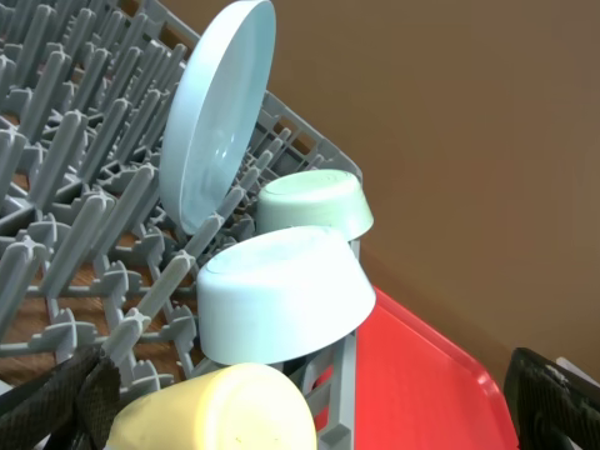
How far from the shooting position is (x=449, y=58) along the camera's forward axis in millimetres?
518

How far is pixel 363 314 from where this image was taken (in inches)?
9.26

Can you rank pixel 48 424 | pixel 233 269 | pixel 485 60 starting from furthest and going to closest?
pixel 485 60, pixel 233 269, pixel 48 424

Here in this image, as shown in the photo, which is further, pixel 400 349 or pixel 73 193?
pixel 400 349

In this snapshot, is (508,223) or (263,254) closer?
(263,254)

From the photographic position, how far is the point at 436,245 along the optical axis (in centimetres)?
63.7

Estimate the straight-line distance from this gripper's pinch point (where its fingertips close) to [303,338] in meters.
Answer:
0.123

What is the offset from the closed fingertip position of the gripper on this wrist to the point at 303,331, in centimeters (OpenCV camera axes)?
(0.0, 2.3, 12.1)

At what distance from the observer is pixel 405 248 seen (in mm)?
646

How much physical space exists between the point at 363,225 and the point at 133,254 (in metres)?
0.194

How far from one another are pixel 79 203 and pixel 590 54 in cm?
59.6

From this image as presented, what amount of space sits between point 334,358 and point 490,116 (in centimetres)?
45.0

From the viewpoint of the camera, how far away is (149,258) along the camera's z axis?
30.9 cm

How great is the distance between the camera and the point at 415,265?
657 millimetres

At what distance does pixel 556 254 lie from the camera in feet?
2.033

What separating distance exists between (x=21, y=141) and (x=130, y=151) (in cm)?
17.4

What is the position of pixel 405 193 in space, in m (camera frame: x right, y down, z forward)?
(0.159, -0.048, 0.605)

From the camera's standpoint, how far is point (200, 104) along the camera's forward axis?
0.236m

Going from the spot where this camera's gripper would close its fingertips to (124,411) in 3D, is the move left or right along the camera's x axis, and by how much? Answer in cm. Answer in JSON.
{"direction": "left", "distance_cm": 8.6}

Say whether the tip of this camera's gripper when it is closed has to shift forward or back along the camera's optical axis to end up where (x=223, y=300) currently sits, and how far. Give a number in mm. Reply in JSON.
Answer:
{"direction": "forward", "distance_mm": 133}

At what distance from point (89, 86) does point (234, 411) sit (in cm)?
31.5

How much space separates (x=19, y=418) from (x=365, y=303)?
195 mm

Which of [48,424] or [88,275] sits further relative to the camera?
[88,275]

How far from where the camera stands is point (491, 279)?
652 mm

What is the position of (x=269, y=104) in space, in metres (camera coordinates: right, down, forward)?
(-0.040, -0.159, 0.536)

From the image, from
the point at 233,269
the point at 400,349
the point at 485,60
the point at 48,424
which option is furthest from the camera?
the point at 485,60

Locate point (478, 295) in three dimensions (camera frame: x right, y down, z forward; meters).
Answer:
(0.299, 0.119, 0.670)
